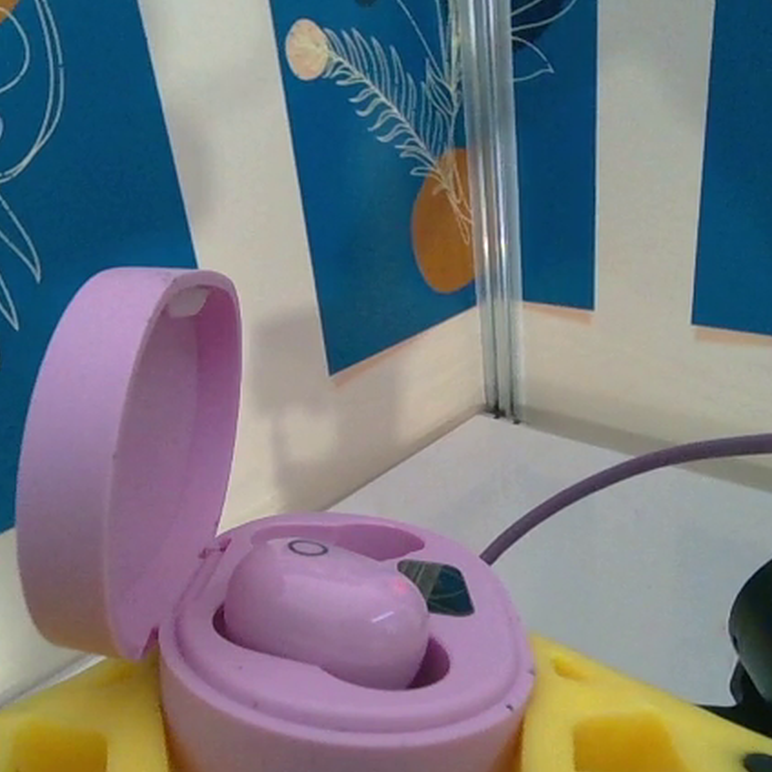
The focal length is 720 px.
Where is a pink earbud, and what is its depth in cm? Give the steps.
Location: (310, 601)
Edges: (232, 577), (427, 642)
Size in pixels = √((427 − 232)² + (642 − 577)²) = 206 px
True size ≈ 2.3 cm
Distance from the camera = focal length × true size ÷ size in pixels = 720 × 2.3 ÷ 206 = 8.0 cm
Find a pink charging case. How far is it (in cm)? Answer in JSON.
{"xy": [306, 760], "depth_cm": 6.6}
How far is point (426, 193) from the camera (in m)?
0.792
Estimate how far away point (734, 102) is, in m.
0.639
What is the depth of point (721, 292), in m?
0.708
